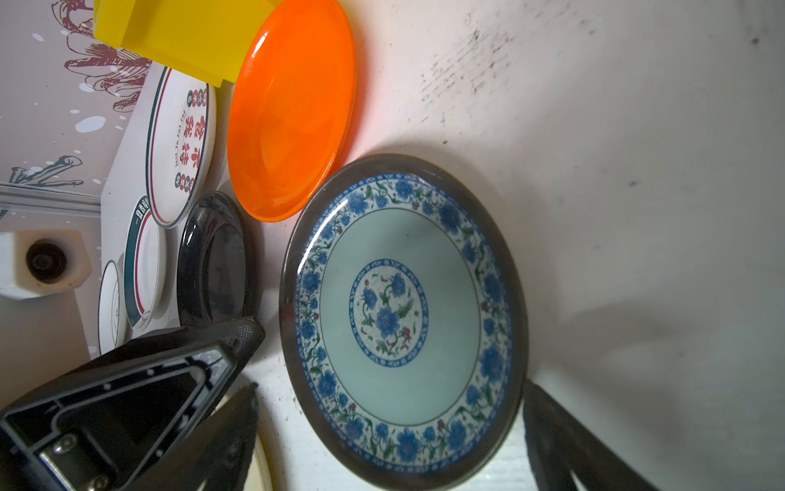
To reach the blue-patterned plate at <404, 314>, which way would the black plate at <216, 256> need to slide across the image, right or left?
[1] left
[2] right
2
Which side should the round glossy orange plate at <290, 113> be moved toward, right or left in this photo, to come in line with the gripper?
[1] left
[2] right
2
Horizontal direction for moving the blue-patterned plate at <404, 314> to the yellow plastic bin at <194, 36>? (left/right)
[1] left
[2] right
1
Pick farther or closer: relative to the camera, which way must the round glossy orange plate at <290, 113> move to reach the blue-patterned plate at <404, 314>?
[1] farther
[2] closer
2
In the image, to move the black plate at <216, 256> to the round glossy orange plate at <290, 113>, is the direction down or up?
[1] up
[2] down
1
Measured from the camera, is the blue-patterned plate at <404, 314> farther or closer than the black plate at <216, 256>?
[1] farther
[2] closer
2
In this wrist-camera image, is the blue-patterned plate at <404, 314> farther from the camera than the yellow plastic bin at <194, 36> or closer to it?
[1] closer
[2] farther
1
